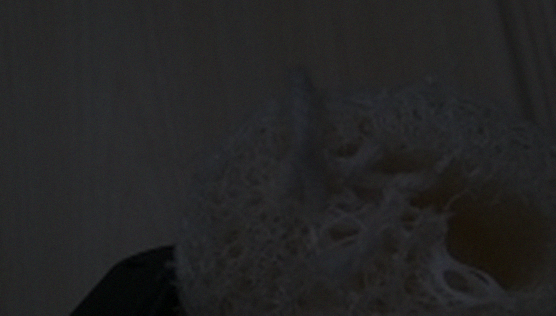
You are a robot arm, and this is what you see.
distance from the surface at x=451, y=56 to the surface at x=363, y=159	17 cm
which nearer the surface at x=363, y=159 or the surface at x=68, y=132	The surface at x=363, y=159
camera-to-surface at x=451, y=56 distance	24 cm
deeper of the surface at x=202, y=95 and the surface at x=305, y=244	The surface at x=202, y=95
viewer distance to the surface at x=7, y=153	25 cm
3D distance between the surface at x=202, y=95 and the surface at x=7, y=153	7 cm
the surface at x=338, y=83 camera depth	24 cm
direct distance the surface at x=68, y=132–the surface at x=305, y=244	19 cm
